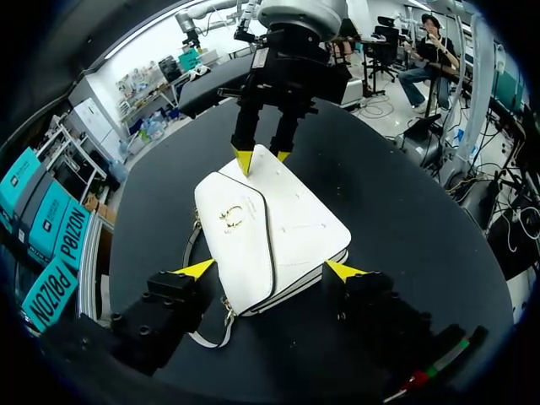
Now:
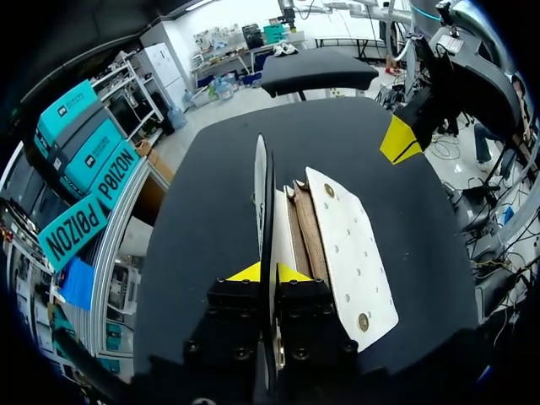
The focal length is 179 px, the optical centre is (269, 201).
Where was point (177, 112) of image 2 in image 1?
[117, 165]
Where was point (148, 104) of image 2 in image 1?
[89, 164]
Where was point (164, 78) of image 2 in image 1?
[97, 133]
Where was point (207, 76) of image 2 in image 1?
[137, 121]
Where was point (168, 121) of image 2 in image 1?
[111, 177]
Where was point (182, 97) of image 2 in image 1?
[118, 148]
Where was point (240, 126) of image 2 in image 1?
[163, 150]
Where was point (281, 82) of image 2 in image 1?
[195, 101]
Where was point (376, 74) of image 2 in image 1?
hidden
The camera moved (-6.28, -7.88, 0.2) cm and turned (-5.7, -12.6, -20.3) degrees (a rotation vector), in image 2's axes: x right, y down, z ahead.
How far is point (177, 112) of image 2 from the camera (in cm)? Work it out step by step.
Same point in image 1: (117, 165)
Lens distortion: too large to triangulate
Depth ≈ 279.7 cm
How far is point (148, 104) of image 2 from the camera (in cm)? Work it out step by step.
Same point in image 1: (89, 164)
Lens distortion: too large to triangulate
Depth ≈ 256.4 cm
